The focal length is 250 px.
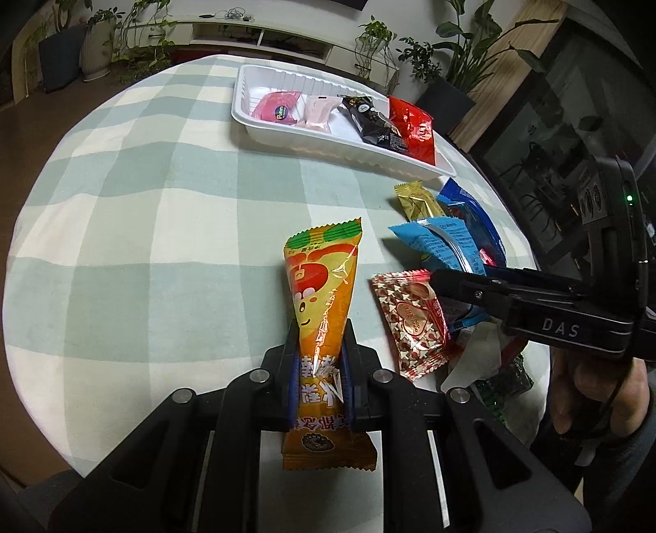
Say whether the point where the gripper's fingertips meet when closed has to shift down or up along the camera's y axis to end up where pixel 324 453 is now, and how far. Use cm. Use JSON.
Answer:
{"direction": "down", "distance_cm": 3.8}

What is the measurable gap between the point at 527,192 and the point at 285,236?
9.900ft

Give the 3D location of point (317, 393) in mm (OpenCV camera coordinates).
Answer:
(-1, 50, 88)

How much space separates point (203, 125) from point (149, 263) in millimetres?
154

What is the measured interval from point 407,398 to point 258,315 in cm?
9.1

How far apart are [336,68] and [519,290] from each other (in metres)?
1.95

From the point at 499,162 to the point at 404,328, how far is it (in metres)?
3.05

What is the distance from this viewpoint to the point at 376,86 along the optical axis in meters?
1.59

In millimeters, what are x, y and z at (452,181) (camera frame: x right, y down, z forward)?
(156, -96, 258)

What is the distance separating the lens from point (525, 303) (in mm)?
91

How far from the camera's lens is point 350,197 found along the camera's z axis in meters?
0.21

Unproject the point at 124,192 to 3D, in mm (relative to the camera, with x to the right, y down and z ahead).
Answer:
(-140, -49, 135)

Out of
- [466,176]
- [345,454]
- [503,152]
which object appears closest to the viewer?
[345,454]

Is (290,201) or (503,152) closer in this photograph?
(290,201)

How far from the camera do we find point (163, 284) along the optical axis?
0.12 metres

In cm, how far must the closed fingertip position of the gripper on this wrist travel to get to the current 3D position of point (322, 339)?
3.1

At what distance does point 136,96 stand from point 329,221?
0.963 ft

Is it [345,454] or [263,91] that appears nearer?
[345,454]

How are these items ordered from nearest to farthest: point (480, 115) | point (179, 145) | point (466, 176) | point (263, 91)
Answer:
point (179, 145) → point (263, 91) → point (466, 176) → point (480, 115)

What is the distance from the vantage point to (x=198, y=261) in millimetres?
135

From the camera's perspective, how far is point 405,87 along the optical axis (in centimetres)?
160.7

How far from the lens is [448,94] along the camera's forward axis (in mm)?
1549

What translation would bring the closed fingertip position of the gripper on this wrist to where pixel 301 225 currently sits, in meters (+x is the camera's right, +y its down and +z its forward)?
(-0.013, -0.061, 0.046)

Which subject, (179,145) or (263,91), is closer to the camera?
(179,145)

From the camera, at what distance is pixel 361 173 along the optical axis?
0.24 m

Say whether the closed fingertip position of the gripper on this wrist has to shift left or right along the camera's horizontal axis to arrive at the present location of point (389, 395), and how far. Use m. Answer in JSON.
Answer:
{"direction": "right", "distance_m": 0.022}

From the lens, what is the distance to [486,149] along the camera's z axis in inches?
84.40
